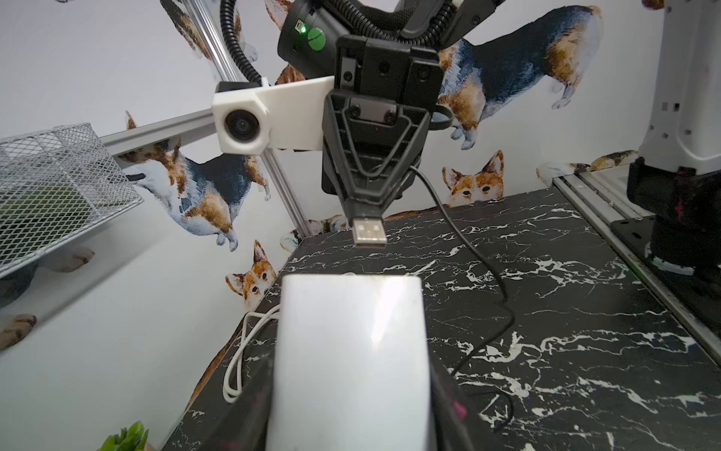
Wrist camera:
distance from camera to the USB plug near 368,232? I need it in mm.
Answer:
101 millimetres
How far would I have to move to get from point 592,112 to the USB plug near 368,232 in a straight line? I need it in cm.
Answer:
70.4 centimetres
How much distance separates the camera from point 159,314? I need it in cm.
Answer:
46.7 centimetres
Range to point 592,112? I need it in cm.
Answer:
53.8 centimetres
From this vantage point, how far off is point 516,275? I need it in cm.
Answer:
42.7 centimetres
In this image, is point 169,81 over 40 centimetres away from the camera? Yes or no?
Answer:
Yes
